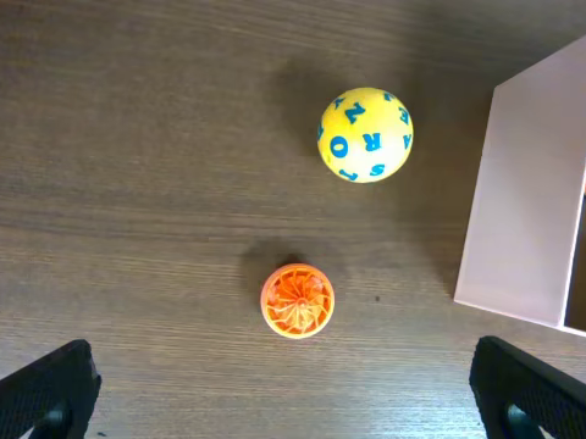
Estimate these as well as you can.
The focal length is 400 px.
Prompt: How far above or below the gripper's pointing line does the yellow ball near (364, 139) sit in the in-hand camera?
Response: Up 0.7 cm

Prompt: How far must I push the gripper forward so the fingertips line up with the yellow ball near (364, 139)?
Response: 17.9 cm

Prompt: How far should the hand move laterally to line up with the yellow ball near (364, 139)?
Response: Right 4.9 cm

